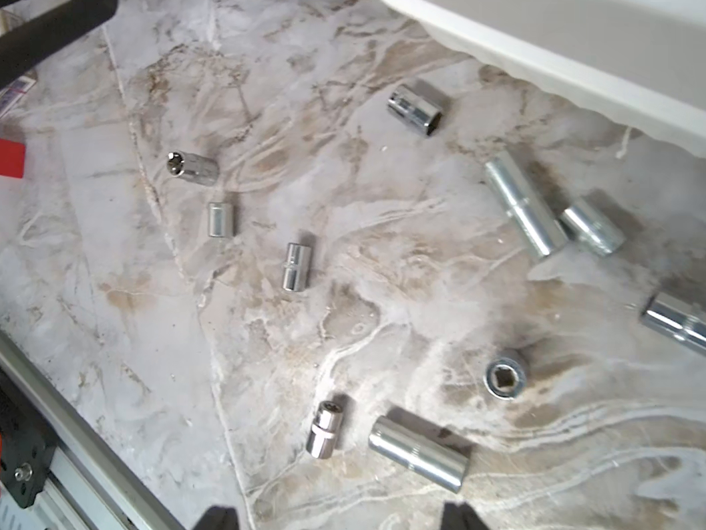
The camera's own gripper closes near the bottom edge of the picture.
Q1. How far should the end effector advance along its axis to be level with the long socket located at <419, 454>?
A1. 9 cm.

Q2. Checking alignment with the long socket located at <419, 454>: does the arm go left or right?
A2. Right.

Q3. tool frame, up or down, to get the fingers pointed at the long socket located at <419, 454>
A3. Down.

